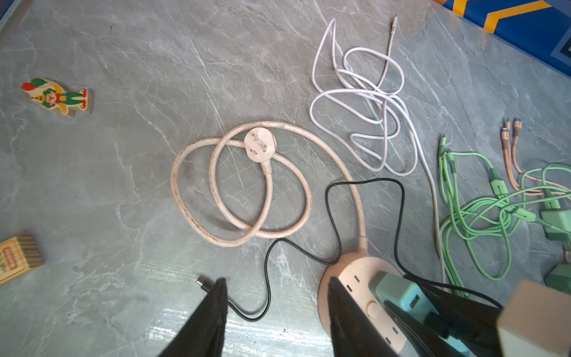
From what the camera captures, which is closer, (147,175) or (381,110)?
(147,175)

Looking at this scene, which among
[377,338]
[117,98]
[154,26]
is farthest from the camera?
[154,26]

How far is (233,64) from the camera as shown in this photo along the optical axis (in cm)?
26.0

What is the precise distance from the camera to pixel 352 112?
0.277 m

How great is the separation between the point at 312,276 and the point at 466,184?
0.286 metres

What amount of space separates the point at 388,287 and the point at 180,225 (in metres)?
0.217

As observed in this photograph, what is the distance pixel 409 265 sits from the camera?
0.873ft

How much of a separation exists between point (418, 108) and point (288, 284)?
1.043 ft

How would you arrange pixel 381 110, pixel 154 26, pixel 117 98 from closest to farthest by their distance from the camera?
pixel 117 98
pixel 154 26
pixel 381 110

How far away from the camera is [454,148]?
0.323 m

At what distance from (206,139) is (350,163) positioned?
187mm

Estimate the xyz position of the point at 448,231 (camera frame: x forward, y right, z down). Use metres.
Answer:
(0.284, 0.242, 0.076)

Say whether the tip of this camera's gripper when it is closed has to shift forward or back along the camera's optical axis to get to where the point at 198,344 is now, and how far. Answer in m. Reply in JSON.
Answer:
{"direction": "back", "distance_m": 0.033}

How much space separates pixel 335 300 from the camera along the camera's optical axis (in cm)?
8.2

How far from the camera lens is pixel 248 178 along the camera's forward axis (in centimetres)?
23.7

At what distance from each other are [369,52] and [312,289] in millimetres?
332

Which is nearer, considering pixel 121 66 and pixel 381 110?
pixel 121 66

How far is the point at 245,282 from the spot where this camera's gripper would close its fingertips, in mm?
141

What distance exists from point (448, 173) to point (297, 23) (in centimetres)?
30.3

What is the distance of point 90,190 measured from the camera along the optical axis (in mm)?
201

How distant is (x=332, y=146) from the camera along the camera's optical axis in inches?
10.71

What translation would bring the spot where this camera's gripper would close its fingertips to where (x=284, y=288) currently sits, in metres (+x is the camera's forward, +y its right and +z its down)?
(0.131, 0.007, 0.069)

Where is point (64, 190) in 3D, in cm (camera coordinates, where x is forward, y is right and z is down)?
(19.6, -20.9, 1.5)

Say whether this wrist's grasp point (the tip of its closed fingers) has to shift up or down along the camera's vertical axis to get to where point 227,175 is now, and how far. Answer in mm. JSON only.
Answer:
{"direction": "up", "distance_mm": 50}

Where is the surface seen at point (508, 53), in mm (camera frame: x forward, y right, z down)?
(401, 461, -225)

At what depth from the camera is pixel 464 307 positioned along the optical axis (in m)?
0.158
